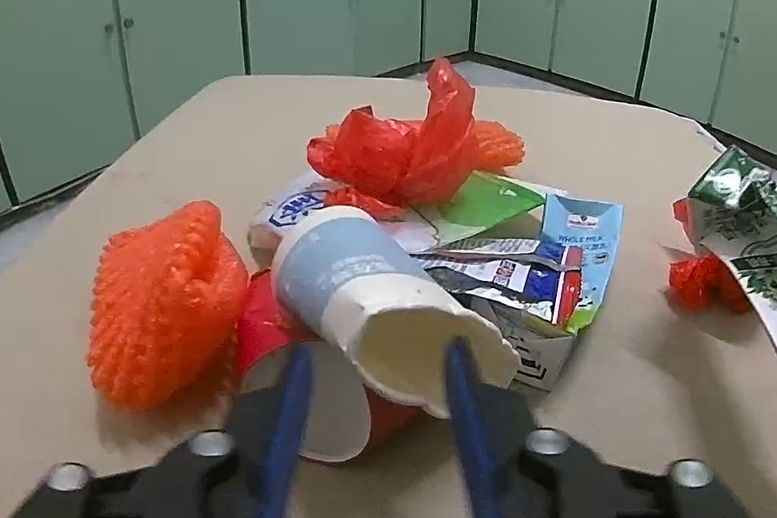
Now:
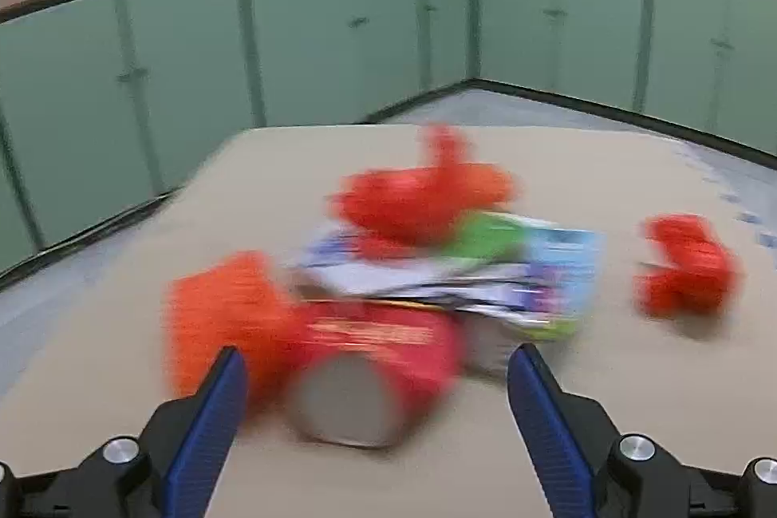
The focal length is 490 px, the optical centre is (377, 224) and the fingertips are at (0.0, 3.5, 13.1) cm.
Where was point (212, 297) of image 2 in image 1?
[149, 257]
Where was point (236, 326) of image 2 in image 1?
[175, 296]
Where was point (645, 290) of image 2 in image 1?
[672, 278]
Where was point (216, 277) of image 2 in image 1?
[157, 232]
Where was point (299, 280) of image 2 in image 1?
[259, 241]
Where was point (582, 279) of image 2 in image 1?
[596, 261]
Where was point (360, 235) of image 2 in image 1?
[334, 188]
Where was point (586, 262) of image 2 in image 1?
[602, 241]
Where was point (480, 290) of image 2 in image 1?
[478, 268]
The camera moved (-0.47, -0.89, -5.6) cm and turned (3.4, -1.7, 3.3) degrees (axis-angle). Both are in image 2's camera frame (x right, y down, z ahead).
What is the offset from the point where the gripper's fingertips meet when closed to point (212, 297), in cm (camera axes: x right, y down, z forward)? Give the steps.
Same point in image 1: (149, 257)
Lens distortion: too large to triangulate
Estimated depth: about 23.9 cm
Right of the camera: about -8.4 cm
Down from the camera: about 3.8 cm
Offset = (right, down, depth) - fingertips = (-8.4, 3.8, 23.9) - (0.0, 3.5, 13.1) = (-8.4, 0.3, 10.8) cm
Between the fingers? no
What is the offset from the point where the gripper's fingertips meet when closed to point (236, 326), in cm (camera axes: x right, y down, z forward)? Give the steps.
Same point in image 1: (175, 296)
Lens distortion: too large to triangulate
Estimated depth: about 20.7 cm
Right of the camera: about -6.2 cm
Down from the camera: about 4.5 cm
Offset = (right, down, depth) - fingertips = (-6.2, 4.5, 20.7) - (0.0, 3.5, 13.1) = (-6.2, 1.0, 7.6) cm
Between the fingers? no
